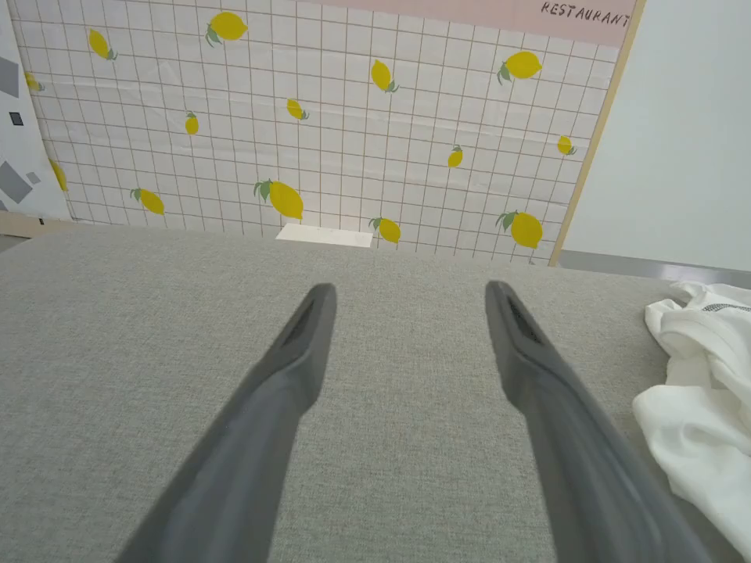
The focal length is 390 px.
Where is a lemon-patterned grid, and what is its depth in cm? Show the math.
Pixel: (361, 153)
Opposite edges: (33, 96), (586, 149)
Apparent size = √((586 - 33)² + (149 - 96)²) = 556 px
Actual size ≈ 125.2 cm
Distance = focal length × actual size / apparent size = 390 × 125.2 / 556 = 87.8 cm
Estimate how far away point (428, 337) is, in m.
0.311
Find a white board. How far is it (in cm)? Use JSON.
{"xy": [744, 178], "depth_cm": 102.4}
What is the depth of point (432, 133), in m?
0.853
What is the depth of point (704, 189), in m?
1.045
